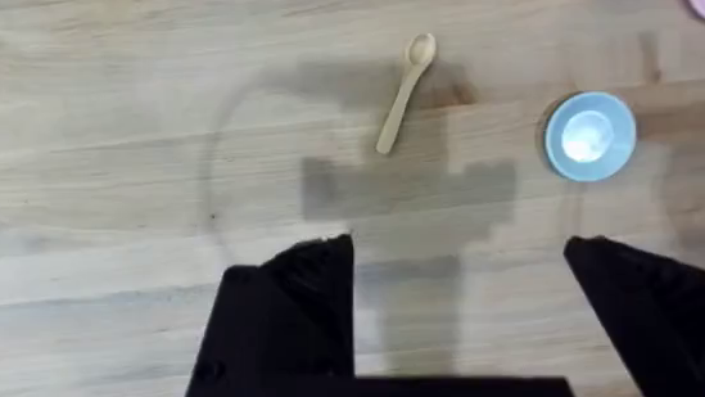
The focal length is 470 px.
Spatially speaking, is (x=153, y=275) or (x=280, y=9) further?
(x=153, y=275)

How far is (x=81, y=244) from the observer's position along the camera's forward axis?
0.438 m

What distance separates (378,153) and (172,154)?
186 mm

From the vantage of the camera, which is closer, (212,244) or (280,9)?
(280,9)

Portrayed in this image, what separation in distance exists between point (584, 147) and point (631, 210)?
78 mm

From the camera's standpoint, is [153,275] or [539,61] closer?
[539,61]

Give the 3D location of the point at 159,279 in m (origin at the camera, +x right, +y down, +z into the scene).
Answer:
(-0.183, 0.077, 0.444)

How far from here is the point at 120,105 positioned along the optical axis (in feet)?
1.372

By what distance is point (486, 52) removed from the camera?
412mm

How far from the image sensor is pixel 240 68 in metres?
0.414

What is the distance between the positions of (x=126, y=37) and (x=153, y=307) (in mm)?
247

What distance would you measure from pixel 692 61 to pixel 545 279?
0.759 ft

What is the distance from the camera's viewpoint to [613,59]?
41.4 centimetres

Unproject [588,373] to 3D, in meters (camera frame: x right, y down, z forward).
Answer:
(0.237, 0.175, 0.462)

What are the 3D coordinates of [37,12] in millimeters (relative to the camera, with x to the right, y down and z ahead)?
(-269, -159, 406)

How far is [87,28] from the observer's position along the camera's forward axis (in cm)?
40.8

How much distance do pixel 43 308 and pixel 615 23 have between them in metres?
0.588

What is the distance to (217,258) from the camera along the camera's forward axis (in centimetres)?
44.1

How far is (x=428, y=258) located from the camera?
1.448 feet

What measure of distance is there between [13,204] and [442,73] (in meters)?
0.408

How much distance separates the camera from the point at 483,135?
0.423 m
